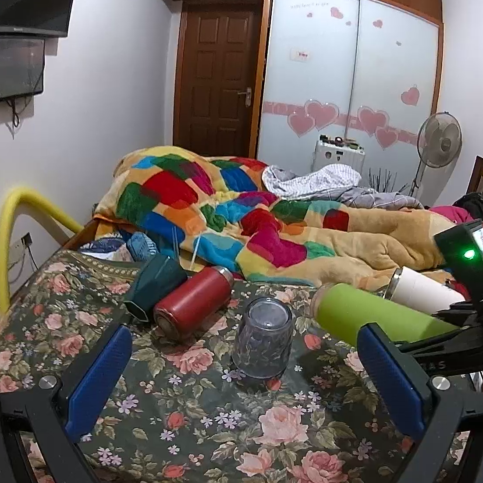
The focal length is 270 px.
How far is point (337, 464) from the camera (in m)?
0.208
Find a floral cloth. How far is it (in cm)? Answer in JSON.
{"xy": [196, 448], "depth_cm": 22.4}
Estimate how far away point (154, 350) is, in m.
0.328
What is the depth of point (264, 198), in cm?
92.0
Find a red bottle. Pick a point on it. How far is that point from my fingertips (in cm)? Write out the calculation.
Where the fingertips would meet: at (243, 319), depth ~ 13.1 cm
Red bottle: at (179, 313), depth ~ 32.2 cm
Forward = object depth - fingertip depth = 32.2 - 13.1 = 19.1 cm
Right of the fingertips ~ -8.0 cm
Down from the fingertips ~ 4.6 cm
Straight-line distance = sqrt(forward**2 + right**2 + down**2) = sqrt(19.1**2 + (-8.0)**2 + 4.6**2) = 21.2 cm
